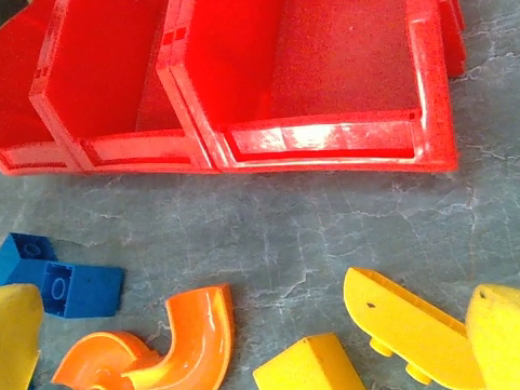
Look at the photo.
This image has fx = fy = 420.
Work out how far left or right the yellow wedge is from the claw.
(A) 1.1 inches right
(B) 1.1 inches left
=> (A) 1.1 inches right
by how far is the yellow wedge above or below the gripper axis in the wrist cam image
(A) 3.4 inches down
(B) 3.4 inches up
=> (A) 3.4 inches down
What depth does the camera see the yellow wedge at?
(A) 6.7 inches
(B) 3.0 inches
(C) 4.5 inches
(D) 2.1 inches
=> (A) 6.7 inches
